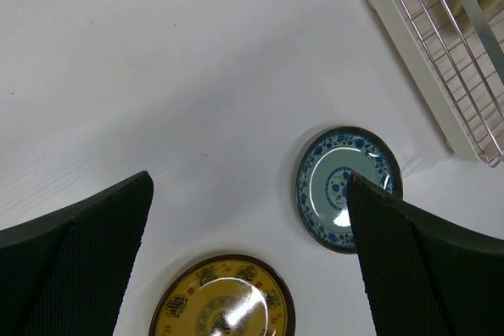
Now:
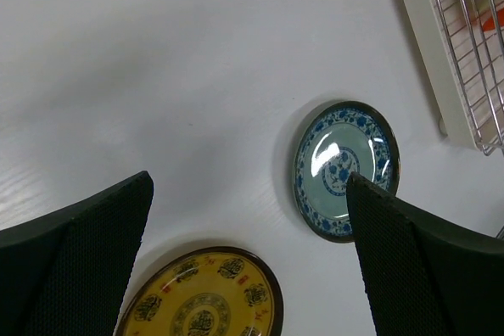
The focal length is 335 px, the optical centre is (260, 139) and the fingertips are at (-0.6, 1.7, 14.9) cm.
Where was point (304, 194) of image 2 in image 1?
[309, 210]
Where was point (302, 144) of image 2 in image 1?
[303, 166]
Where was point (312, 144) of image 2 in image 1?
[313, 166]
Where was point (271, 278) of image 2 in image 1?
[282, 285]
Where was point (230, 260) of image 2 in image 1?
[244, 267]
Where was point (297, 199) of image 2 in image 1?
[301, 215]
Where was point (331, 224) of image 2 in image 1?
[337, 237]
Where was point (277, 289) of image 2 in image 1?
[288, 295]
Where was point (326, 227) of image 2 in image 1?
[332, 240]
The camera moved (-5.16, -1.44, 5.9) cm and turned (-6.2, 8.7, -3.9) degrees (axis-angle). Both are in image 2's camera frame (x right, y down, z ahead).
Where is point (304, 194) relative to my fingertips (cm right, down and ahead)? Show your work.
Same point in image 1: (309, 210)
Lens distortion: small
With the camera's turn undone = (309, 210) rotated by (6.2, -8.7, 3.9) degrees = (254, 174)
Shift in x = 254 - 304 = -50 px
Pixels from centre = 254 - 260 = -6 px
Depth = (focal length * move right - pixels from centre * move ahead) / shift = (335 * (-5.16) - (-6) * 5.9) / (-50) = (-1728.6 - (-35.4)) / (-50) = -1693.2 / (-50) = 33.9 cm
Right of the camera = (x - centre x) * depth / focal length = (304 - 260) * 33.9 / 335 = 4.5 cm
Down from the camera = (y - centre y) * depth / focal length = (194 - 139) * 33.9 / 335 = 5.6 cm
Offset = (right, down, depth) - fingertips = (4.5, 5.6, 33.9) - (-0.6, 1.7, 14.9) = (5.1, 3.9, 19.0) cm
Would the fingertips close on that exact spot? no
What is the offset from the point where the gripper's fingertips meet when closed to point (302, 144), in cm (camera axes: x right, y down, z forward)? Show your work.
Same point in image 1: (303, 166)
Lens distortion: small
With the camera's turn undone = (303, 166) rotated by (6.2, -8.7, 3.9) degrees = (251, 131)
Shift in x = 251 - 302 = -51 px
Pixels from centre = 251 - 260 = -9 px
Depth = (focal length * move right - pixels from centre * move ahead) / shift = (335 * (-5.16) - (-9) * 5.9) / (-51) = (-1728.6 - (-53.1)) / (-51) = -1675.5 / (-51) = 32.9 cm
Right of the camera = (x - centre x) * depth / focal length = (302 - 260) * 32.9 / 335 = 4.1 cm
Down from the camera = (y - centre y) * depth / focal length = (144 - 139) * 32.9 / 335 = 0.5 cm
Offset = (right, down, depth) - fingertips = (4.1, 0.5, 32.9) - (-0.6, 1.7, 14.9) = (4.7, -1.2, 18.0) cm
Would the fingertips close on that exact spot? no
